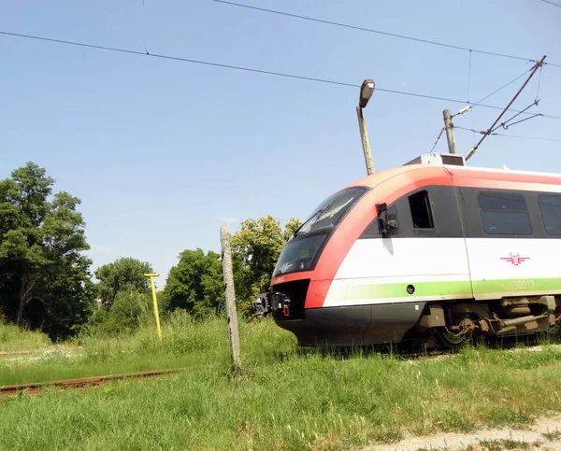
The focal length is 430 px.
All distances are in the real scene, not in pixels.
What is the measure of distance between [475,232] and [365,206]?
2.25 meters

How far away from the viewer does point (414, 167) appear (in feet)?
25.6

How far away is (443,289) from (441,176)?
2092mm

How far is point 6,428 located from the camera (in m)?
4.19

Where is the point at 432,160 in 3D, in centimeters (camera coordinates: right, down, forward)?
(295, -127, 835)

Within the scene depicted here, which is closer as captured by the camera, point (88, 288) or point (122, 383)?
point (122, 383)

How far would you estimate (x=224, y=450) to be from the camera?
132 inches

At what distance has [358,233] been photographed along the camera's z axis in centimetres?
691

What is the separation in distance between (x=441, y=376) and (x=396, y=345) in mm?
2371

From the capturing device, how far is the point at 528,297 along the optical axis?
8164 millimetres

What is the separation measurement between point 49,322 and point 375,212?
44129 mm

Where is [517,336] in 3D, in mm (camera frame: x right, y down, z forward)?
(5175, 2429, 9406)

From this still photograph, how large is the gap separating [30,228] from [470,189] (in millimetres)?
41588

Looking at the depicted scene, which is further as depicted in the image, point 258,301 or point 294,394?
point 258,301

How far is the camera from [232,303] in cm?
629

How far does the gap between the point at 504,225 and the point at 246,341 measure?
6071 millimetres

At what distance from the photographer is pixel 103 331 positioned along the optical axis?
1209cm

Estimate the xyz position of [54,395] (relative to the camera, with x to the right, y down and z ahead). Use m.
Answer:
(-3.12, 2.35, 5.95)

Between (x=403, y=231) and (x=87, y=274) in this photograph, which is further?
(x=87, y=274)

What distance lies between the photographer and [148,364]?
8977 millimetres

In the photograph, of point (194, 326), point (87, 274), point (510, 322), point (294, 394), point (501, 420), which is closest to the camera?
point (501, 420)

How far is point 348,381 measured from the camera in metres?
5.11

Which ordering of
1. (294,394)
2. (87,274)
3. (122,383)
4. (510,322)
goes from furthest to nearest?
(87,274) > (510,322) > (122,383) > (294,394)
